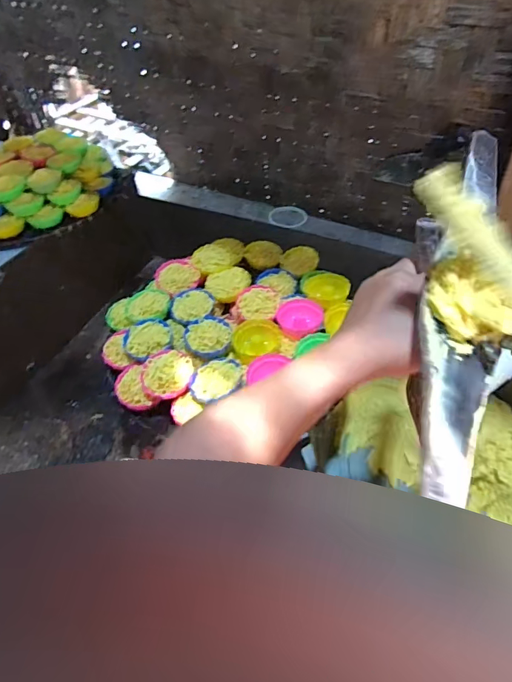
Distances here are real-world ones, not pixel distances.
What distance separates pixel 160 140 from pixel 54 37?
0.353 m

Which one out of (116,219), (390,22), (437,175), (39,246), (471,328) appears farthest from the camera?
(116,219)

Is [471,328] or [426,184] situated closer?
[426,184]

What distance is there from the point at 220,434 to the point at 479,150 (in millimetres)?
301

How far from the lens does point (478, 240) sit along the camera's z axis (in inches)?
9.31

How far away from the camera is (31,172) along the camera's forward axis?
30.22 inches

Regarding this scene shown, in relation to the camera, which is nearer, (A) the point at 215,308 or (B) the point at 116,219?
(A) the point at 215,308

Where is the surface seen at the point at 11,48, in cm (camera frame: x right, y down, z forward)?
(-66.9, -79.9, 108.5)

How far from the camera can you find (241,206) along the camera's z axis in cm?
105.5

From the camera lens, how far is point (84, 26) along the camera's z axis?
36.18 inches

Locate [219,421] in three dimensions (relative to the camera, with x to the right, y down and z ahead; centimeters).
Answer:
(-2.8, 5.9, 36.2)

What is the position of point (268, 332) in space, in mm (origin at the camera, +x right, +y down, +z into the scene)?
(16, -17, 579)

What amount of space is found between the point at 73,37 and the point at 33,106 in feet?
1.131

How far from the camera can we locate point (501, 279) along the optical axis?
24.4 cm

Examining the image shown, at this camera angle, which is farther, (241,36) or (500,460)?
(241,36)

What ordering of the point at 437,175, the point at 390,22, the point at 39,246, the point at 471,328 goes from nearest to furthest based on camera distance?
1. the point at 437,175
2. the point at 471,328
3. the point at 390,22
4. the point at 39,246

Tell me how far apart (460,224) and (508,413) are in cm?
54.8

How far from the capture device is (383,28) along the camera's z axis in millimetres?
621

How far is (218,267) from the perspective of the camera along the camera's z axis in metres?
0.658

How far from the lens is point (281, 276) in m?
0.667

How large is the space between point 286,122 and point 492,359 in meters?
0.738

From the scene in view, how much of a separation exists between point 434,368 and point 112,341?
0.456 m

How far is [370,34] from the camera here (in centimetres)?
63.7
